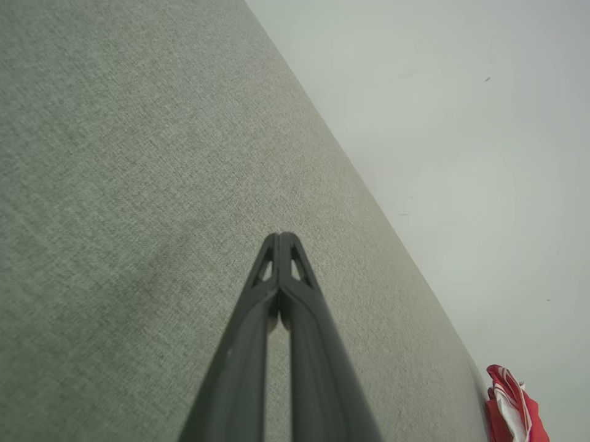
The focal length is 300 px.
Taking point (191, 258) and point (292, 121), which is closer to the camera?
point (191, 258)

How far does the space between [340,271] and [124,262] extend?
0.16 metres

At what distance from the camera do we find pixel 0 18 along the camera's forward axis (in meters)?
0.10

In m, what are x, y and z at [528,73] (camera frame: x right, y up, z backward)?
(0.366, 0.231, -0.474)

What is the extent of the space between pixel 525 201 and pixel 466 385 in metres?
0.38

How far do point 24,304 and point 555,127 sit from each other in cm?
69.8

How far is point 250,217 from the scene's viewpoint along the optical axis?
179 mm

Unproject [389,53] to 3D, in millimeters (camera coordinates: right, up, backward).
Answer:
(154, 276, -495)

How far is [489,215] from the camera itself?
0.63 meters

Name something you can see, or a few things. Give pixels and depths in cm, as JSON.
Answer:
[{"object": "red clothes", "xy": [512, 406], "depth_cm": 43.6}]

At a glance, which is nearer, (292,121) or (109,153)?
(109,153)

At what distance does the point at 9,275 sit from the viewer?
0.297 feet

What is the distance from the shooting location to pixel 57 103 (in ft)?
0.37

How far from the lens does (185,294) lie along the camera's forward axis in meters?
0.13

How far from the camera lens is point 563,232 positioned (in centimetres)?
61.6

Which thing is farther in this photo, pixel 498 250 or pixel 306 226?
pixel 498 250

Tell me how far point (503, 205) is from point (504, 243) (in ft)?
0.31

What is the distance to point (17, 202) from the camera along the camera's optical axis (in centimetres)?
9.5
